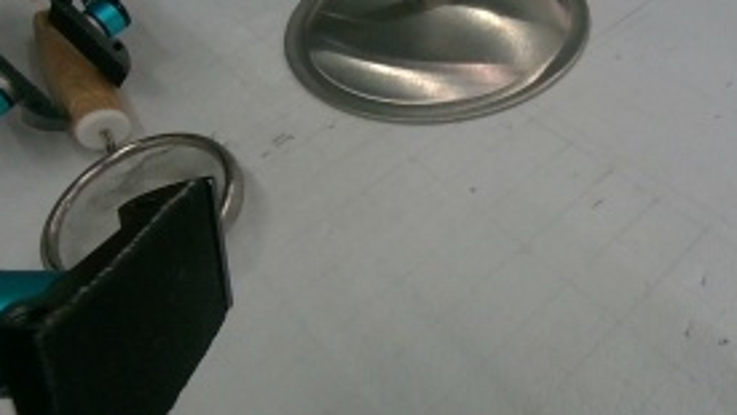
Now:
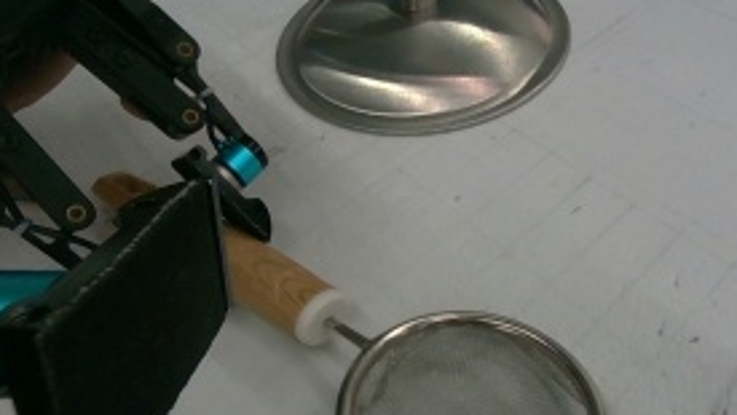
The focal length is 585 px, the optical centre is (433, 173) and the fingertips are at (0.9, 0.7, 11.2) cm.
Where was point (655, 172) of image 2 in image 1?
[680, 165]
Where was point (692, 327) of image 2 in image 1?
[721, 329]
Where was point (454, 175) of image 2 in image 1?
[469, 166]
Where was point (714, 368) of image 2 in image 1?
out of view
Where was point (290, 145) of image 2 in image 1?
[299, 133]
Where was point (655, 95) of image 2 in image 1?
[679, 84]
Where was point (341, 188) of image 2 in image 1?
[353, 178]
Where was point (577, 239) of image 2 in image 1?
[599, 234]
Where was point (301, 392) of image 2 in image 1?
[309, 392]
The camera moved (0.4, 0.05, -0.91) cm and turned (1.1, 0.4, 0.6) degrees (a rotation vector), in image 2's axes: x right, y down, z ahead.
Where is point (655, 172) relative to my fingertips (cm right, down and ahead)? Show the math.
Same point in image 1: (680, 165)
Lens distortion: small
Corrected for the turn = (680, 165) rotated by (-1.1, -0.4, -0.6) degrees = (675, 174)
Shift in x = 675 - 655 = 20 px
Pixels from centre = 675 - 433 = 242 px
Depth = (focal length × move right - pixels from centre × move ahead) / shift = (585 × 0.4 - 242 × (-0.91)) / 20 = (234 - (-220.22)) / 20 = 454.22 / 20 = 22.7 cm
Right of the camera = (x - centre x) × depth / focal length = (655 - 433) × 22.7 / 585 = 8.6 cm
Down from the camera = (y - centre y) × depth / focal length = (172 - 173) × 22.7 / 585 = 0.0 cm
From the fingertips = (right, down, depth) - fingertips = (8.6, 0.0, 22.7) - (0.9, 0.7, 11.2) = (7.7, -0.7, 11.5) cm
If I closed now, would that point be between the fingertips? no
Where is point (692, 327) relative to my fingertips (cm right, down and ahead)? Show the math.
Same point in image 1: (721, 329)
Lens distortion: small
Corrected for the turn = (721, 329) rotated by (-1.1, -0.4, -0.6) degrees = (719, 338)
Shift in x = 719 - 692 = 27 px
Pixels from centre = 719 - 433 = 286 px
Depth = (focal length × move right - pixels from centre × move ahead) / shift = (585 × 0.4 - 286 × (-0.91)) / 27 = (234 - (-260.26)) / 27 = 494.26 / 27 = 18.3 cm
Right of the camera = (x - centre x) × depth / focal length = (692 - 433) × 18.3 / 585 = 8.1 cm
Down from the camera = (y - centre y) × depth / focal length = (327 - 173) × 18.3 / 585 = 4.8 cm
From the fingertips = (right, down, depth) - fingertips = (8.1, 4.8, 18.3) - (0.9, 0.7, 11.2) = (7.2, 4.1, 7.1) cm
If I closed now, would that point be between the fingertips? no
